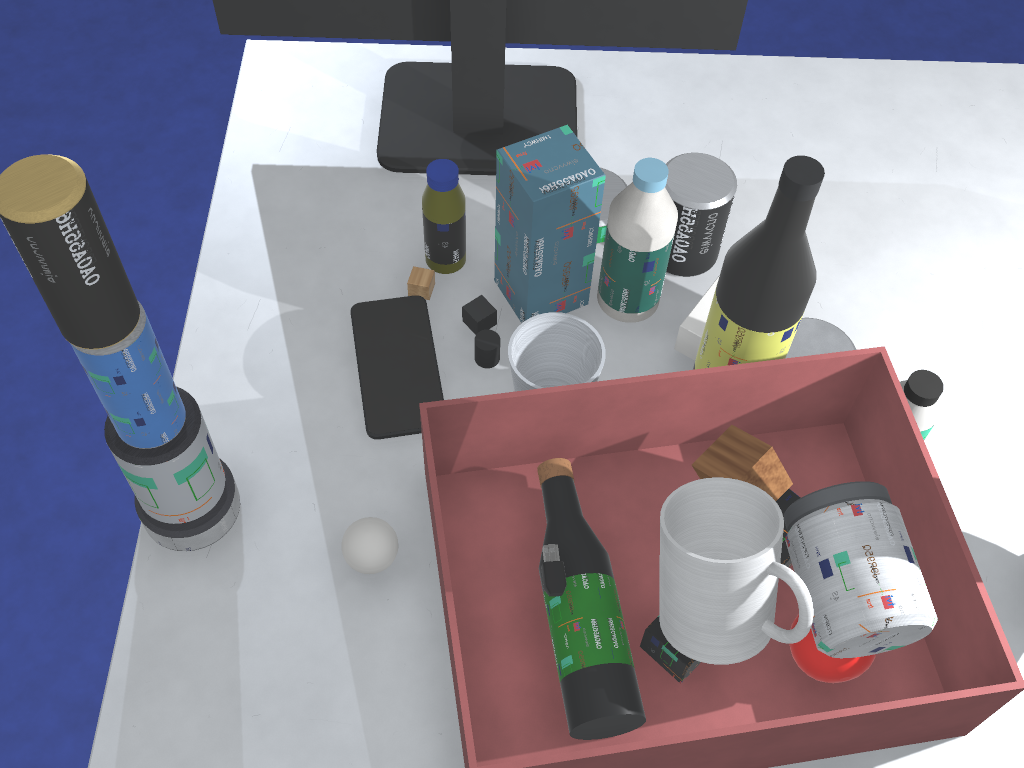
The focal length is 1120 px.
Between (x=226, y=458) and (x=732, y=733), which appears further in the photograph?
(x=226, y=458)

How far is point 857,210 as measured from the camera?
3.962 ft

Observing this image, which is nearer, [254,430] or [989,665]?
[989,665]

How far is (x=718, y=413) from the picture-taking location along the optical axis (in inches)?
39.46

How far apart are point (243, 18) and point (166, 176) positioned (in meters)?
1.250

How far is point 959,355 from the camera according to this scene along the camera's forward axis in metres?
1.106

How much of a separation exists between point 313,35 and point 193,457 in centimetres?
50.9

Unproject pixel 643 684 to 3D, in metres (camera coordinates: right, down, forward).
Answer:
(0.107, 0.244, 0.914)

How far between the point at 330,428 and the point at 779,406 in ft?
1.347

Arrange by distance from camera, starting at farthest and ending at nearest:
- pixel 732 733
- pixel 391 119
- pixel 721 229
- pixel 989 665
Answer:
1. pixel 391 119
2. pixel 721 229
3. pixel 989 665
4. pixel 732 733

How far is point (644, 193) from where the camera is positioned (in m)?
0.990

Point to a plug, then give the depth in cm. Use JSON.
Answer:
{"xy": [553, 571], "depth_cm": 89.2}

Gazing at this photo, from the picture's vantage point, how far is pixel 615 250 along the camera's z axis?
1042 millimetres

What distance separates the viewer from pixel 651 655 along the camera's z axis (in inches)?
36.36

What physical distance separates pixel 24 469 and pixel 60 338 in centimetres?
27.7

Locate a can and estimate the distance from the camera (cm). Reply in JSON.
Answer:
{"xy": [699, 210], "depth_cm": 106.3}

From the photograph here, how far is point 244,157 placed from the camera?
1228mm

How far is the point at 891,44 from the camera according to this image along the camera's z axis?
2.601 m

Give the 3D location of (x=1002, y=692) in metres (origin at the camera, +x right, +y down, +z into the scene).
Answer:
(0.350, 0.220, 0.801)
